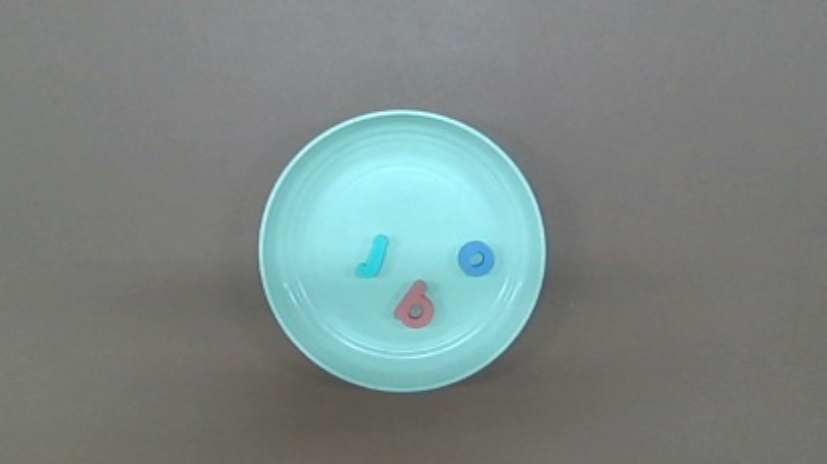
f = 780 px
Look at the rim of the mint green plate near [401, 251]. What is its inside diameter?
roughly 18.6cm
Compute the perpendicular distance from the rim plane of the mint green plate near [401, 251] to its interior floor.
roughly 2.2cm
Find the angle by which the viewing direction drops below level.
roughly 81 deg
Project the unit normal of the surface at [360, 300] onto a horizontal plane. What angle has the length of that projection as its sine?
roughly 3 deg
